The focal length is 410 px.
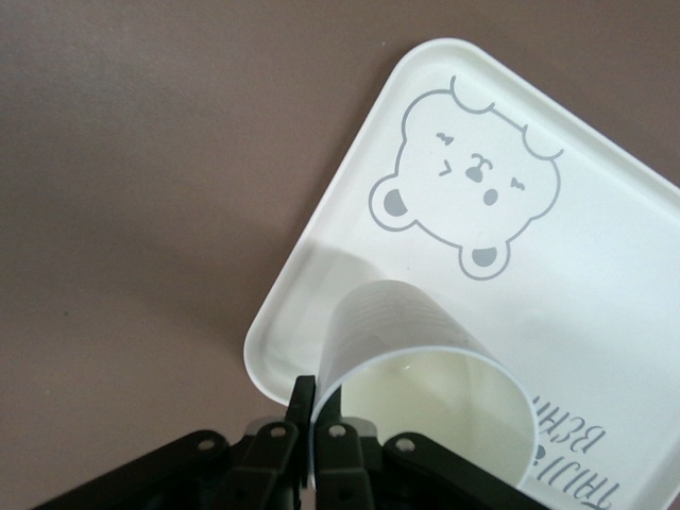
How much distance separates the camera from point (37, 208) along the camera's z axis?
0.218 metres

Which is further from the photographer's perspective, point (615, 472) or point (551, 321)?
point (615, 472)

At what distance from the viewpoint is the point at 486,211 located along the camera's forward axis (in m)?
0.237

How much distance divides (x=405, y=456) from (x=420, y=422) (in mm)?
80

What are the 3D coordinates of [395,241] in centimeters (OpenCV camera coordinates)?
(3.0, -1.0, 23.5)

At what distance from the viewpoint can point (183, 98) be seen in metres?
0.214

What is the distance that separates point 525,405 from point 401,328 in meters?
0.048

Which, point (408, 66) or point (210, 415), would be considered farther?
point (210, 415)

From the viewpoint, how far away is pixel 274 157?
0.224m

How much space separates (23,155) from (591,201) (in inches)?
12.40

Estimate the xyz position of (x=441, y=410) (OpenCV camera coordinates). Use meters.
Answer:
(0.043, 0.067, 0.181)

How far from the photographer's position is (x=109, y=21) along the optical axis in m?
0.204

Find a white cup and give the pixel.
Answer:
[421,378]

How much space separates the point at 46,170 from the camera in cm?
21.5

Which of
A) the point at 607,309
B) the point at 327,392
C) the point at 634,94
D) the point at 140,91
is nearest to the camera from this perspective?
the point at 327,392

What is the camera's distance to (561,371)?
0.262m

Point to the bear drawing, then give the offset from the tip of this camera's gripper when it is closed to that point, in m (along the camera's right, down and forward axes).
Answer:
(468, 186), offset (0.081, -0.104, 0.069)

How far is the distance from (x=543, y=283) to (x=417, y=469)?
18.4 centimetres

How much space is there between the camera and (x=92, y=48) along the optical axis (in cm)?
20.6
